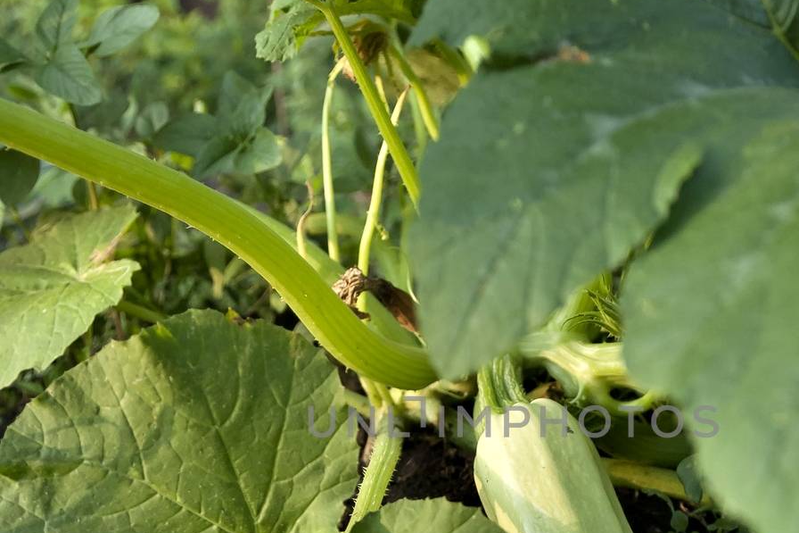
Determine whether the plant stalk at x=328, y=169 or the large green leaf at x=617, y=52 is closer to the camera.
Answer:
The large green leaf, it seems.
